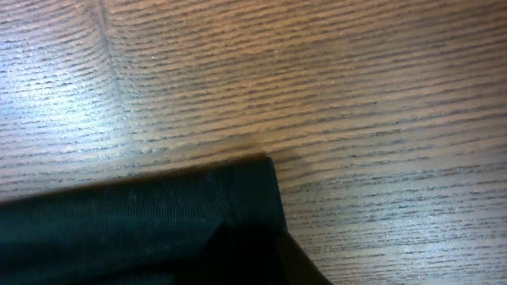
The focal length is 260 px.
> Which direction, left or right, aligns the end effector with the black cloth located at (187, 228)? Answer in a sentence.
To grasp the black cloth, the jaws have to slide left.
